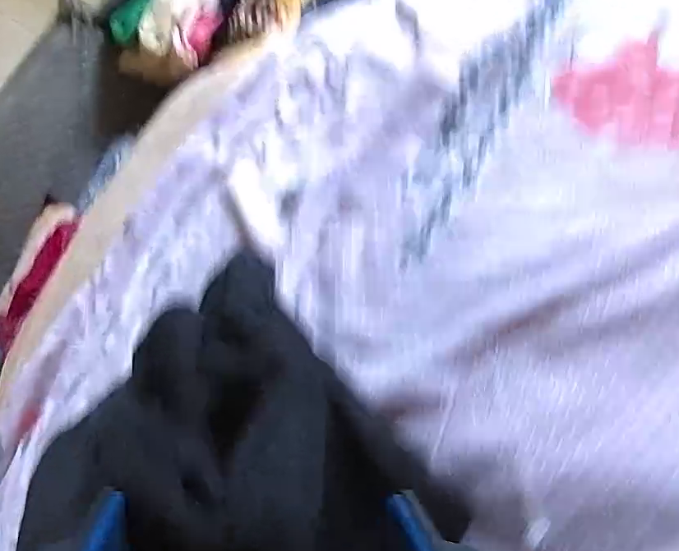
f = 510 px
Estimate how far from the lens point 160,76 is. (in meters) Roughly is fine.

1.63

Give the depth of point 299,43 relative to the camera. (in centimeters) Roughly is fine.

62

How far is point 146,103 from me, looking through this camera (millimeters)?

1781

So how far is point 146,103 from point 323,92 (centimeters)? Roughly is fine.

158

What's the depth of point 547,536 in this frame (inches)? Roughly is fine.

4

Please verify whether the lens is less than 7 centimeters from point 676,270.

No

